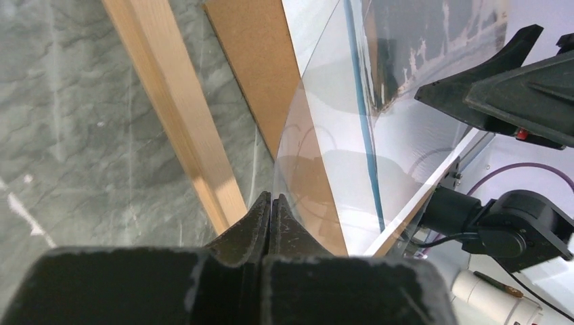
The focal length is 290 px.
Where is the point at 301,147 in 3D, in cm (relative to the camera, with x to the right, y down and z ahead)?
(1.1, -1.2, 21.4)

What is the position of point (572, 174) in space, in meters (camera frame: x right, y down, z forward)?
(0.508, 0.018, 0.513)

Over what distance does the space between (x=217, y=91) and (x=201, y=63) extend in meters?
0.018

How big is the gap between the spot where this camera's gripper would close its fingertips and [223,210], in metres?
0.038

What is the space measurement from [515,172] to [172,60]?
684 millimetres

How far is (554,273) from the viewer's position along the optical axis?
0.301 metres

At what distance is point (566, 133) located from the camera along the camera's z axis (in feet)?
0.599

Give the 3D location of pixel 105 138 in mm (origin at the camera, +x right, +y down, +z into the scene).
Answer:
(-86, -12, 138)

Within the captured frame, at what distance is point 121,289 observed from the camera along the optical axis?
3.1 centimetres

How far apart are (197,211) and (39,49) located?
11.0 centimetres

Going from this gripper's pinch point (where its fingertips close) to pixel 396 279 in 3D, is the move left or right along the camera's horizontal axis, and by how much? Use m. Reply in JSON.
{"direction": "right", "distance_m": 0.018}

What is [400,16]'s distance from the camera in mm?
253

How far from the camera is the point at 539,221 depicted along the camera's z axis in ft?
1.021

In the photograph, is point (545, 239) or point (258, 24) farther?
point (545, 239)

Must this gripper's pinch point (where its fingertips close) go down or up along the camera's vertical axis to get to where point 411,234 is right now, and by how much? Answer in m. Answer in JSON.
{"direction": "down", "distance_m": 0.077}

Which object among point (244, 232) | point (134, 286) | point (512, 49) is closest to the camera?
point (134, 286)

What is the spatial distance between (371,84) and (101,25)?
0.197m

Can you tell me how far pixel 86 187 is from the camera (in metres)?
0.139

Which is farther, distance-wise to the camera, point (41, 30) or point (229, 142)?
point (229, 142)

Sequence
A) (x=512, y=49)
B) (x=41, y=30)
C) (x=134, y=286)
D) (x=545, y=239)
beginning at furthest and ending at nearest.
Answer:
(x=545, y=239), (x=512, y=49), (x=41, y=30), (x=134, y=286)

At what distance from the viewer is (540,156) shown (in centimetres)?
53.7

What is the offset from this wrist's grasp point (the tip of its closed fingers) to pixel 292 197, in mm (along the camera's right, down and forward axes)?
(10, 7, 70)

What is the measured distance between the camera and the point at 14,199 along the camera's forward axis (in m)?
0.123

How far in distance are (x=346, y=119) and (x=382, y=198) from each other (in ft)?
0.374

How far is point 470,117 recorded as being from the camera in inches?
11.01

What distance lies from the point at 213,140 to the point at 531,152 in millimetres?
636
